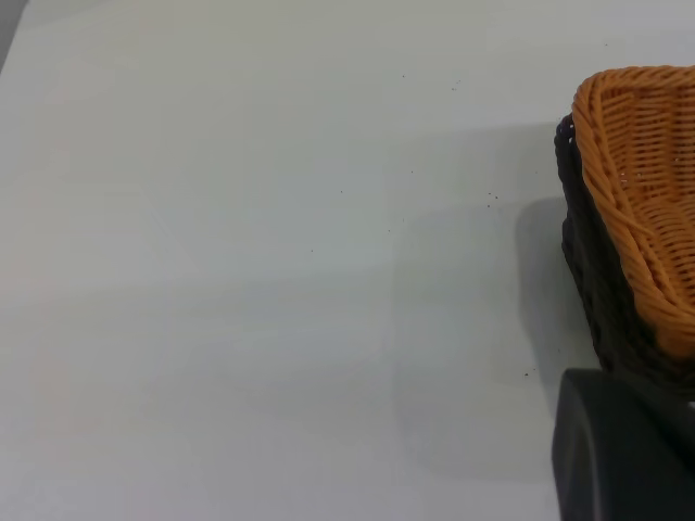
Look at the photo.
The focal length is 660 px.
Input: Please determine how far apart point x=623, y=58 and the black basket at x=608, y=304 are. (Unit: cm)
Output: 33.3cm
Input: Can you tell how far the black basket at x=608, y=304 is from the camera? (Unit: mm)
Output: 353mm
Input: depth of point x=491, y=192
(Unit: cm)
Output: 51.4cm
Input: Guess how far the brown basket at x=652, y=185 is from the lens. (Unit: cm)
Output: 43.6cm
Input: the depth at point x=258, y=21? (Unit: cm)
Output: 63.7cm
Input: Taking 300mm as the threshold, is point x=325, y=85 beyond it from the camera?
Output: Yes
